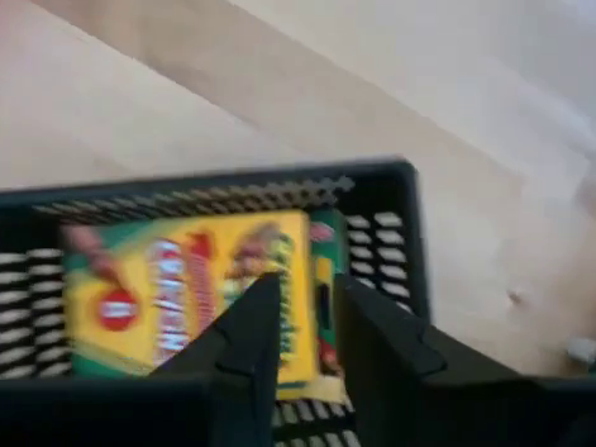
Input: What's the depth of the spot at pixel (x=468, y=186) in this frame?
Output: 21.6 cm
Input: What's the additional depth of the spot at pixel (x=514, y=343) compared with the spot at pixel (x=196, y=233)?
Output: 5.3 cm
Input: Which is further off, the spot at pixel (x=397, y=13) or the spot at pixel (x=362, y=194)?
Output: the spot at pixel (x=397, y=13)
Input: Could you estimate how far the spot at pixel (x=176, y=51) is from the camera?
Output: 19.0 cm
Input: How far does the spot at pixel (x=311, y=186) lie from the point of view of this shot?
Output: 15.2 cm
